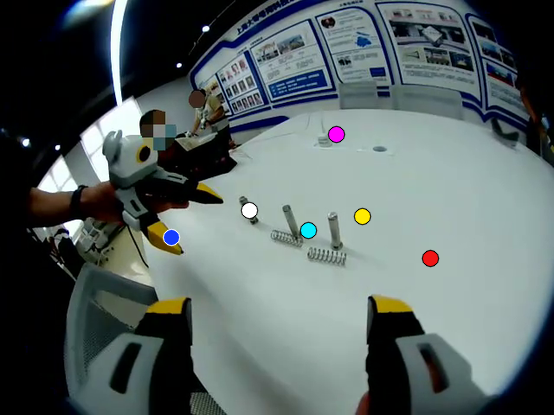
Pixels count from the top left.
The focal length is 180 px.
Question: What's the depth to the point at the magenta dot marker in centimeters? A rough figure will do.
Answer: About 59 cm.

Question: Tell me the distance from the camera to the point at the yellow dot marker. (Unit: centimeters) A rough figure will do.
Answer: About 26 cm from the camera.

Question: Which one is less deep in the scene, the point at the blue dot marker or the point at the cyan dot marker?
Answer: It looks like the point at the blue dot marker is nearer.

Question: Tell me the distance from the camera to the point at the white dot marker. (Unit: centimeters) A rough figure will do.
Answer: Looks like 32 cm.

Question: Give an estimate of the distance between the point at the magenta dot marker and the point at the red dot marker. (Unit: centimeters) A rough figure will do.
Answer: My estimate is 54 cm.

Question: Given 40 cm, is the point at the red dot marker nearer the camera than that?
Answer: yep

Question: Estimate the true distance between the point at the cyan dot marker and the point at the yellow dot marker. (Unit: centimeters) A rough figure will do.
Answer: It comes to 9 cm.

